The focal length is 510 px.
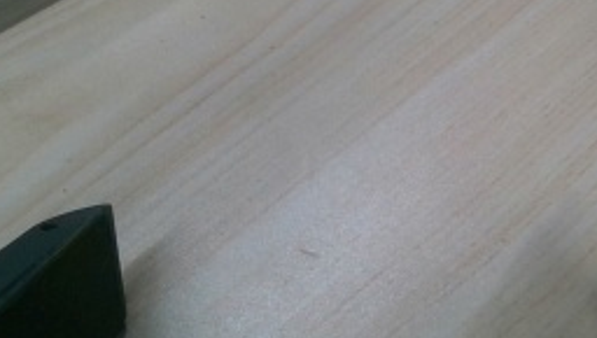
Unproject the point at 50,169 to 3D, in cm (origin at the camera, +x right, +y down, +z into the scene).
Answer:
(-7.3, 0.0, 15.0)

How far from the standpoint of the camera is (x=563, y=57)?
0.166 m

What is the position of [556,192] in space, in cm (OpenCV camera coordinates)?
(7.4, 0.7, 14.1)

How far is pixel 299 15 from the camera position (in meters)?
0.179

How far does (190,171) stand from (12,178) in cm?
5.1

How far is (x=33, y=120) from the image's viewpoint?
0.523ft

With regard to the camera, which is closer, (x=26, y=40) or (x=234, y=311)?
(x=234, y=311)

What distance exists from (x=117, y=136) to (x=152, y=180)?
0.79 inches

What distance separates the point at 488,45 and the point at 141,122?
0.116m

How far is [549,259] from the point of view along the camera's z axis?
0.132 metres

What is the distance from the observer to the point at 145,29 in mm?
177

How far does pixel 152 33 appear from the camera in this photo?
17.6 cm

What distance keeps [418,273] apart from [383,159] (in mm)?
36

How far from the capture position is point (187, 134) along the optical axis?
0.155m

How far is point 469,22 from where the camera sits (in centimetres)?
17.5

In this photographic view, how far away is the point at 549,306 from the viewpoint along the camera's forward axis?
12.5 cm

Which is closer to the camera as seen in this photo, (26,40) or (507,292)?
(507,292)

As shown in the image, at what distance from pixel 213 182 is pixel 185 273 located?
0.090 feet

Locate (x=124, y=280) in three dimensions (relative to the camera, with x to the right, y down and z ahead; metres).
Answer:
(-0.045, 0.029, 0.132)

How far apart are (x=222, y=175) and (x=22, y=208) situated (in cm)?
5.7
